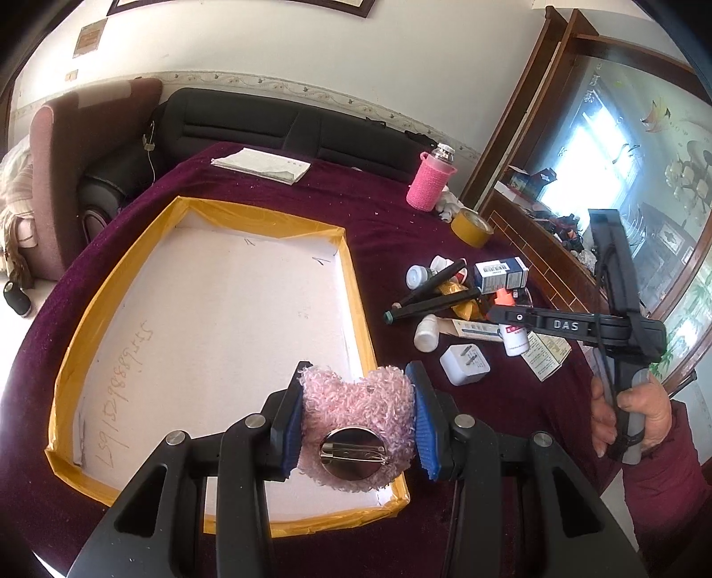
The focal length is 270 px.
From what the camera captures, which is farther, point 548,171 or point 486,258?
point 548,171

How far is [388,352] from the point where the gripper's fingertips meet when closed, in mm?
146

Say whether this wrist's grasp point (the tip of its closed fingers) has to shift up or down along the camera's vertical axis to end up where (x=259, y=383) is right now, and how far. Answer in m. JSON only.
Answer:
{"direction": "down", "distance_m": 0.029}

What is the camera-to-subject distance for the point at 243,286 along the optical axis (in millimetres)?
261

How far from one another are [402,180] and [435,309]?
4.858ft

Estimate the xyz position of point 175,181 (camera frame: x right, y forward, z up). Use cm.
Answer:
(-30.2, 34.8, 19.8)

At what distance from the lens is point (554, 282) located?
0.995m

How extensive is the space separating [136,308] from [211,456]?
0.659 ft

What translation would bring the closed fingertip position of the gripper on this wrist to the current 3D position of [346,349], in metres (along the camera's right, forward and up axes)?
(-0.010, 0.122, -0.011)

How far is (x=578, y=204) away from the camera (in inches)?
42.11

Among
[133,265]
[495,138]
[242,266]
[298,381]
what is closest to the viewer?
[298,381]

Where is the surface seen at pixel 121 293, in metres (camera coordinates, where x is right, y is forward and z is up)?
(-0.207, 0.174, 0.006)

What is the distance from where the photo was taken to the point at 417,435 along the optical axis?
0.089 meters

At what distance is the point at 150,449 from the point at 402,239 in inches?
18.61

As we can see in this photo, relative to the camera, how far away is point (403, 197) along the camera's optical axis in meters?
0.688

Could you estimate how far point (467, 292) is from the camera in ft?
1.104

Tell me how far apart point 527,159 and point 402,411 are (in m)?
1.843

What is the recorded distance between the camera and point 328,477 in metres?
0.086

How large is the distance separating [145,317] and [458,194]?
83.80 inches

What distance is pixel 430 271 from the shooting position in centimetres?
36.3

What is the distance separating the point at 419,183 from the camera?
2.065 ft

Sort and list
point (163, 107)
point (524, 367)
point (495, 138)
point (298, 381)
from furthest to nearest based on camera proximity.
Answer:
point (495, 138)
point (163, 107)
point (524, 367)
point (298, 381)

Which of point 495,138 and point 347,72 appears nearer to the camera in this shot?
point 347,72

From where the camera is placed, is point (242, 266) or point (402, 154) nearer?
point (242, 266)

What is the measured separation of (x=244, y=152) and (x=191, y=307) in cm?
52.9

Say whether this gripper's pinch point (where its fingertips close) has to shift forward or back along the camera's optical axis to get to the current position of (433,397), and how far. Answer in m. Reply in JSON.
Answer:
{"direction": "back", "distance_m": 0.041}

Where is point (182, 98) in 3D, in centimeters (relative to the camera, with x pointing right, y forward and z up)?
(-98.0, 97.0, 113.3)
